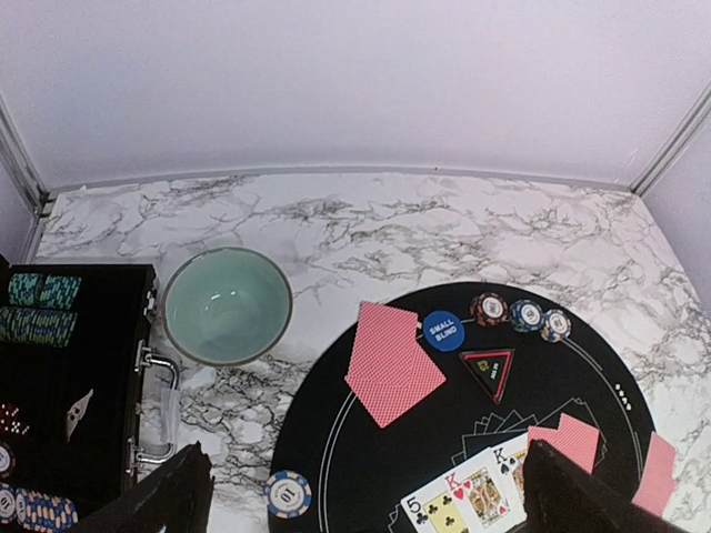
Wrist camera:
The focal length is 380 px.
Distance of the spot at pixel (337,356) from the lens? 37.1 centimeters
Find the distance between the spot at pixel (143,399) and the camera. 31.0 centimeters
Is the spot at pixel (303,461) more remote from the camera than the spot at pixel (430,391)? nope
